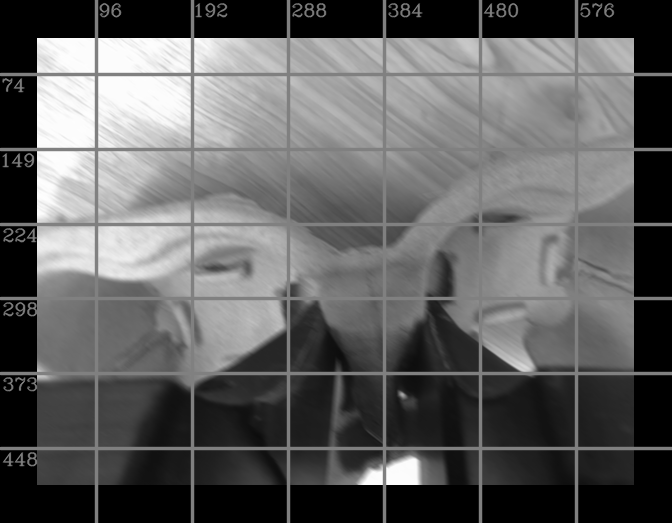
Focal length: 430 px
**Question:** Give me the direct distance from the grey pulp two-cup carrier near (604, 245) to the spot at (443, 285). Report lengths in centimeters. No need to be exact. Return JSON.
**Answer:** {"value_cm": 6}

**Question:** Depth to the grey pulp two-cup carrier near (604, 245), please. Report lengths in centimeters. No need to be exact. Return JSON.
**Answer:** {"value_cm": 14}

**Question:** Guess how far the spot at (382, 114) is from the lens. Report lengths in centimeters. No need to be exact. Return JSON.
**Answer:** {"value_cm": 13}

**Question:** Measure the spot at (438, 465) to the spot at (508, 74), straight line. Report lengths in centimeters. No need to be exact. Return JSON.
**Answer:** {"value_cm": 12}

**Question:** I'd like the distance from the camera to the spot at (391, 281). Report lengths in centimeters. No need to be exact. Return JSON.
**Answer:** {"value_cm": 11}

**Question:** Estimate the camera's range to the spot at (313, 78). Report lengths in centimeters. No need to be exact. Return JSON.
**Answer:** {"value_cm": 13}

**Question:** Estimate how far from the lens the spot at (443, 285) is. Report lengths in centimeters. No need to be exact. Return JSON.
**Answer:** {"value_cm": 16}

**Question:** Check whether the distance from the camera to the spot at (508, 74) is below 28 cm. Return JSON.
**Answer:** {"value": true}

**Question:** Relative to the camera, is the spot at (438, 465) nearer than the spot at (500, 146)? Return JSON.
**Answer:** {"value": true}

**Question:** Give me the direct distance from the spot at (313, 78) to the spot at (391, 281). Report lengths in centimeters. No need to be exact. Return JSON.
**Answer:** {"value_cm": 7}

